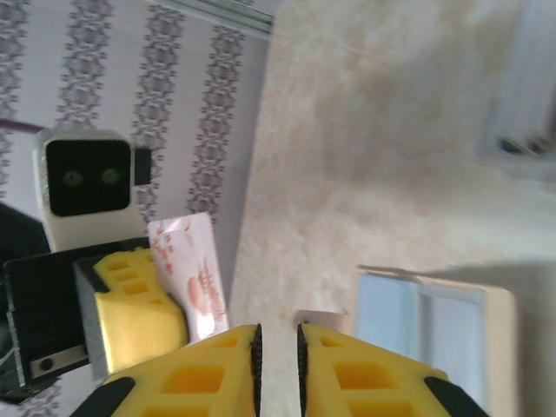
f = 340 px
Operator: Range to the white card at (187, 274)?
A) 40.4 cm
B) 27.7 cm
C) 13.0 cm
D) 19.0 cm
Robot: C
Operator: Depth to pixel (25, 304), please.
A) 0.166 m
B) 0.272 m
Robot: A
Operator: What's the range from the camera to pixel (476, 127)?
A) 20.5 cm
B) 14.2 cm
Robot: A
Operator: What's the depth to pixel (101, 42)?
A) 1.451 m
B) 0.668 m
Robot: B
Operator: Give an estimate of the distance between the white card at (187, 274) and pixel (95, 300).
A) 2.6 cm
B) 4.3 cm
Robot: B
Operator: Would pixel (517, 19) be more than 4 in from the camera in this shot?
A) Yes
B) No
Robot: A
